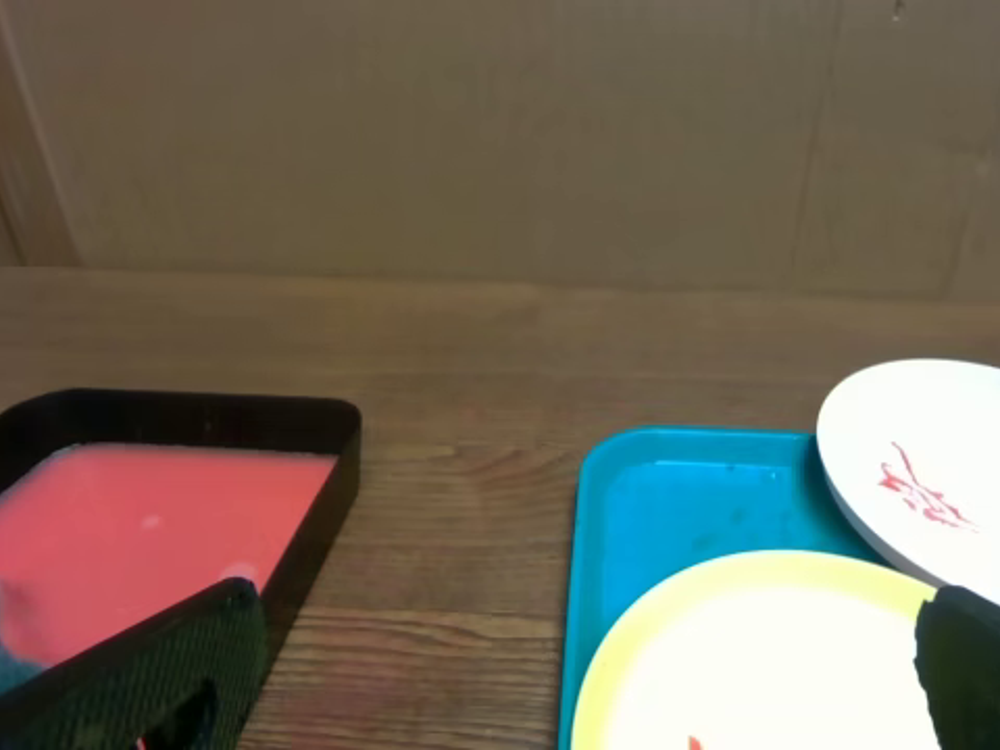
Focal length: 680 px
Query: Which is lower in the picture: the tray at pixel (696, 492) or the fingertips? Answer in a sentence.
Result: The fingertips are lower in the picture.
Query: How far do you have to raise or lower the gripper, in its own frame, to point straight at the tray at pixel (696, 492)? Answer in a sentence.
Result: The gripper should go 0.146 metres down.
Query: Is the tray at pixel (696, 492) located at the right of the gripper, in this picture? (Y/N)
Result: Y
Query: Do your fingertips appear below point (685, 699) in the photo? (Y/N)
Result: N.
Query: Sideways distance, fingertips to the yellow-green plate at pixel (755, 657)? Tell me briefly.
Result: Maybe 0.067 metres to the right.
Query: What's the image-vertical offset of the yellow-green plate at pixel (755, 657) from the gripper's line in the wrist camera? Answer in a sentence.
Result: Moving 0.154 metres down aligns it.
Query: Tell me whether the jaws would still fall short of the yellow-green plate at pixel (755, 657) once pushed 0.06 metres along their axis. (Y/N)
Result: Y
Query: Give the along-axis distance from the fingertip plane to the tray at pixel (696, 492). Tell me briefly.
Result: About 0.232 metres along the axis.
